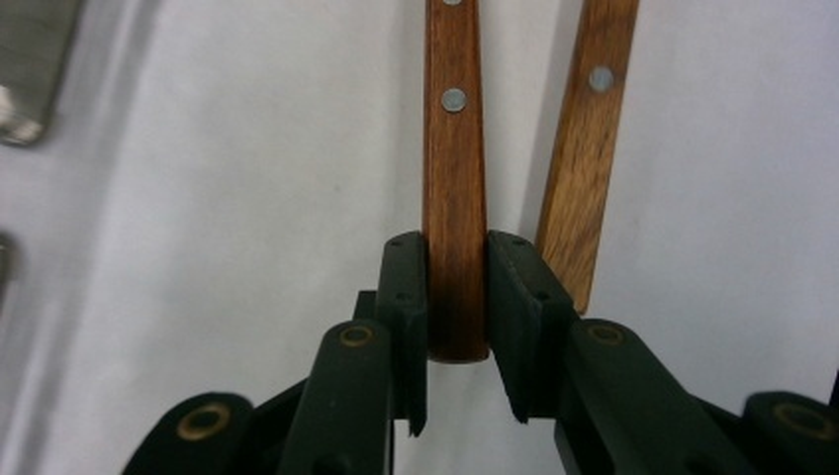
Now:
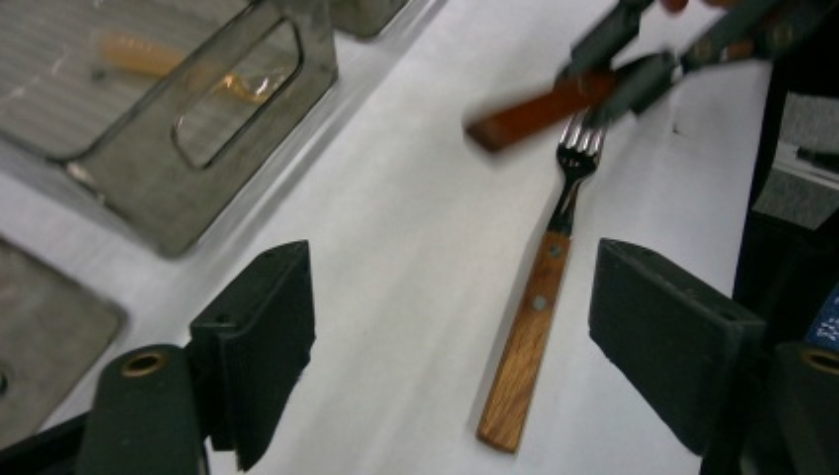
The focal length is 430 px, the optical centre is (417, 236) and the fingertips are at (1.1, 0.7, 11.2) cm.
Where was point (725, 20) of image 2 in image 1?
out of view
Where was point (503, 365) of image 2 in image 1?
[552, 193]
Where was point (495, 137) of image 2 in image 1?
out of view
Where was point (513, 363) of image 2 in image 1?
[567, 188]
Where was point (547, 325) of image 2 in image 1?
[616, 113]
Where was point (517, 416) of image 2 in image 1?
[583, 266]
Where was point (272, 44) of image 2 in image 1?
out of view
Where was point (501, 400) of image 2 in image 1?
[556, 248]
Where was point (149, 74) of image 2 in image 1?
out of view
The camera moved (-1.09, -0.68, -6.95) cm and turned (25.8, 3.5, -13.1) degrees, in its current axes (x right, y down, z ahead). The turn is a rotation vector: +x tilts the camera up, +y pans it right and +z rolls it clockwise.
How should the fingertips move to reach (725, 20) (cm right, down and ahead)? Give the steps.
Same point in image 1: out of view, so can't triangulate
Depth ~ 15.2 cm
Right of the camera = (x - centre x) * depth / focal length = (725 - 417) * 15.2 / 430 = 10.9 cm
Down from the camera = (y - centre y) * depth / focal length = (20 - 236) * 15.2 / 430 = -7.6 cm
Offset = (right, down, depth) - fingertips = (10.9, -7.6, 15.2) - (1.1, 0.7, 11.2) = (9.8, -8.3, 4.0) cm
Between the fingers? no
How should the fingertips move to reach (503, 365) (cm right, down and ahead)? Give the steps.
Same point in image 1: (552, 193)
Lens distortion: small
With the camera's turn undone = (552, 193) rotated by (-25.8, -3.5, 13.1) degrees = (516, 422)
Shift in y = 422 - 365 = 57 px
Pixels from centre = 422 - 236 = 186 px
Depth = (focal length * move down - pixels from centre * move ahead) / shift = (430 * (-0.68) - 186 * (-6.95)) / 57 = (-292.4 - (-1292.7)) / 57 = 1000.3 / 57 = 17.5 cm
Right of the camera = (x - centre x) * depth / focal length = (503 - 417) * 17.5 / 430 = 3.5 cm
Down from the camera = (y - centre y) * depth / focal length = (365 - 236) * 17.5 / 430 = 5.2 cm
Offset = (right, down, depth) - fingertips = (3.5, 5.2, 17.5) - (1.1, 0.7, 11.2) = (2.4, 4.5, 6.3) cm
Between the fingers? no
